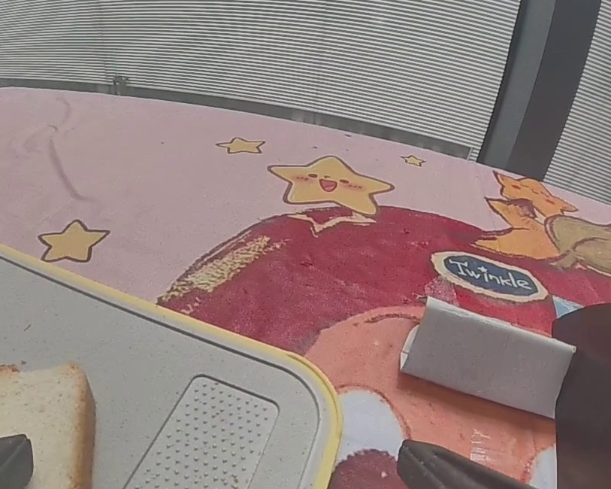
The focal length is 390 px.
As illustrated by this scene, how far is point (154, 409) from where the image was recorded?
0.111 m

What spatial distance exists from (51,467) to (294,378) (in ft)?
0.269

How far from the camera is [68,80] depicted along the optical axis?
0.886 m

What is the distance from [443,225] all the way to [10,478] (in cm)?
24.4

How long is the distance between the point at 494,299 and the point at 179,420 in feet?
0.518

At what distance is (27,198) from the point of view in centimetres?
20.1

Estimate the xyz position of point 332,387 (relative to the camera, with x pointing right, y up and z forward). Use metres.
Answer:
(0.010, -0.048, 0.131)

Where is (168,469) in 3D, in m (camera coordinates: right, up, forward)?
(-0.036, -0.064, 0.097)

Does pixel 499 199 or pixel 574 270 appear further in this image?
pixel 499 199

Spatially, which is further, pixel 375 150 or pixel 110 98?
pixel 110 98

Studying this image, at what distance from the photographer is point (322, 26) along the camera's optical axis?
0.695 m

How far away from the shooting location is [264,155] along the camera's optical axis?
0.962ft

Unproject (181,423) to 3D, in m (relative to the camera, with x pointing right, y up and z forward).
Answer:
(-0.036, -0.056, 0.110)

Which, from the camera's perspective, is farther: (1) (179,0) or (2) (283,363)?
(1) (179,0)

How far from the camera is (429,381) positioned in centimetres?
14.3

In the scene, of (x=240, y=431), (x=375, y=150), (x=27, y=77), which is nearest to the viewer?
(x=240, y=431)

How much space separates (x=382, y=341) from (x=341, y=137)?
0.768ft

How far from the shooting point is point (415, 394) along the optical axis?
138 mm

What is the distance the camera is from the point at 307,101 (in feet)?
2.568

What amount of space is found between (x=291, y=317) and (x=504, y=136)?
1.991ft

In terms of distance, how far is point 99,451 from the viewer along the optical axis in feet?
0.313

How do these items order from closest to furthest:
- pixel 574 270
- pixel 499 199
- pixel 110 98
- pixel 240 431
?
pixel 240 431 < pixel 574 270 < pixel 499 199 < pixel 110 98

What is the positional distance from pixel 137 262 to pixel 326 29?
0.678 metres
